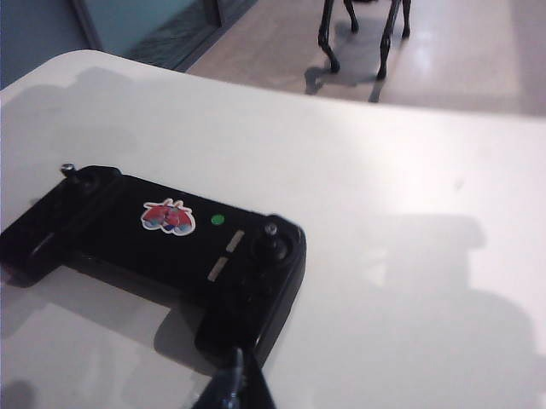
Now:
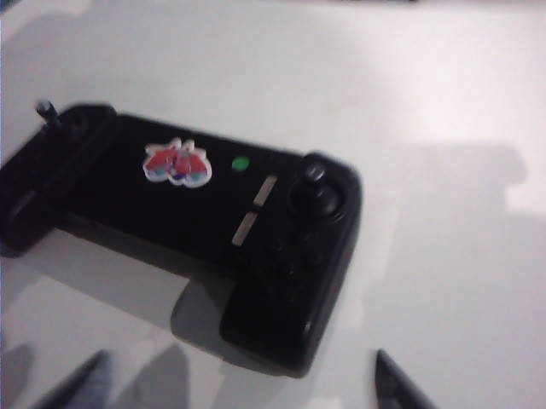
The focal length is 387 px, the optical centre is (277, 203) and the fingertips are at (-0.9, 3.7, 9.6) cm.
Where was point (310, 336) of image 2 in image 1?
[260, 347]
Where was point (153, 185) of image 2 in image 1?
[148, 232]
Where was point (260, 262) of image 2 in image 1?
[227, 292]
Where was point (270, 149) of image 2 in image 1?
[241, 210]
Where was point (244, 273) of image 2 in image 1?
[215, 300]
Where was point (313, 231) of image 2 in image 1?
[267, 271]
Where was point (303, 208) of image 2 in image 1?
[261, 254]
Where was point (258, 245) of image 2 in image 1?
[227, 281]
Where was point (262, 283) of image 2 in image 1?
[228, 307]
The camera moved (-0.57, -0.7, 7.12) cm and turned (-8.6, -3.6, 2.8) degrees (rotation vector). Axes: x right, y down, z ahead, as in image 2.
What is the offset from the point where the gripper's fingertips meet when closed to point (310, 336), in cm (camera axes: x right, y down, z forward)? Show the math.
Match in image 1: (260, 347)
Lens distortion: small
Corrected for the turn = (260, 347) rotated by (8.6, 3.6, -2.8) degrees = (290, 284)
Disparity in y = 284 - 336 = -52 px
Pixels from centre = 284 - 203 = 81 px
Depth = (focal length * move down - pixels from centre * move ahead) / disparity = (387 * (-0.7) - 81 * 7.12) / (-52) = (-270.9 - 576.72) / (-52) = -847.62 / (-52) = 16.3 cm
Right of the camera = (x - centre x) * depth / focal length = (310 - 277) * 16.3 / 387 = 1.4 cm
Down from the camera = (y - centre y) * depth / focal length = (336 - 203) * 16.3 / 387 = 5.6 cm
From the fingertips = (right, down, depth) - fingertips = (1.4, 5.6, 16.3) - (-0.9, 3.7, 9.6) = (2.3, 1.9, 6.7) cm
Is that point where the fingertips would close? no
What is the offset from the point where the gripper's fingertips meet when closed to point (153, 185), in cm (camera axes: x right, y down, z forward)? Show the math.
Match in image 1: (148, 232)
Lens distortion: small
Corrected for the turn = (148, 232) rotated by (8.6, 3.6, -2.8) degrees = (175, 179)
Disparity in x = 175 - 153 = 22 px
Pixels from centre = 175 - 277 = -102 px
Depth = (focal length * move right - pixels from centre * move ahead) / disparity = (387 * (-0.57) - (-102) * 7.12) / 22 = (-220.59 - (-726.24)) / 22 = 505.65 / 22 = 23.0 cm
Right of the camera = (x - centre x) * depth / focal length = (153 - 277) * 23.0 / 387 = -7.4 cm
Down from the camera = (y - centre y) * depth / focal length = (185 - 203) * 23.0 / 387 = -1.1 cm
From the fingertips = (right, down, depth) - fingertips = (-7.4, -1.1, 23.0) - (-0.9, 3.7, 9.6) = (-6.5, -4.8, 13.4) cm
Is that point where the fingertips would close? no
